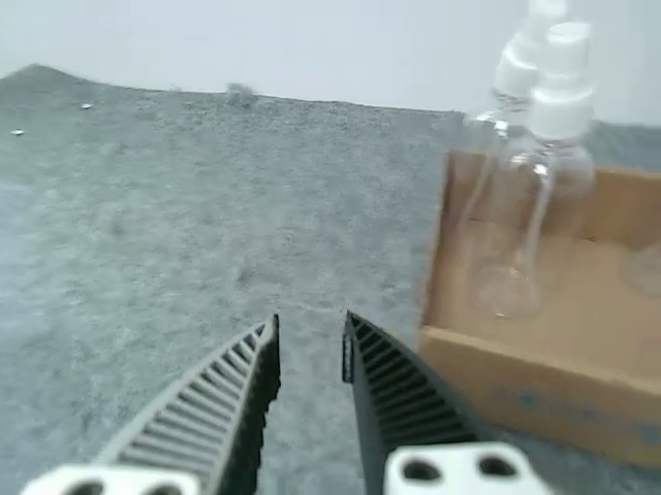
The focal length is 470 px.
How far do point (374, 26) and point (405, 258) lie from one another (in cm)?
27.5

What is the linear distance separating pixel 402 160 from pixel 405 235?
0.101 metres

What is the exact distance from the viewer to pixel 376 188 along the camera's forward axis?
1.313ft

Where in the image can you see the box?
(537, 383)

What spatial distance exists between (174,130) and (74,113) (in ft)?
0.379

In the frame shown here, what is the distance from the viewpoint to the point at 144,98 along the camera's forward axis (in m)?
0.509

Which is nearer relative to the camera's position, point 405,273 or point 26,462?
point 26,462

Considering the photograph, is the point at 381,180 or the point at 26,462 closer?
the point at 26,462

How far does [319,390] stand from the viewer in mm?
253

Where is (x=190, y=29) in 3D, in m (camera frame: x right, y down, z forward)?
(-0.154, -0.246, 0.517)

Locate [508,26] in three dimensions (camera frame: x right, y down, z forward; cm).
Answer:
(17.1, -21.6, 44.8)

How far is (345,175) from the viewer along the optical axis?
41.3 centimetres

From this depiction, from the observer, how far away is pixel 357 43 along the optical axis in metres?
0.493

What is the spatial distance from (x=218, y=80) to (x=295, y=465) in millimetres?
456

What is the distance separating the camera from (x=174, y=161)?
1.407 feet

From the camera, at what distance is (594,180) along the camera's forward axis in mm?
299

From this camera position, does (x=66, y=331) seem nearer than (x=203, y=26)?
Yes

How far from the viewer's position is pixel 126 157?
1.424ft
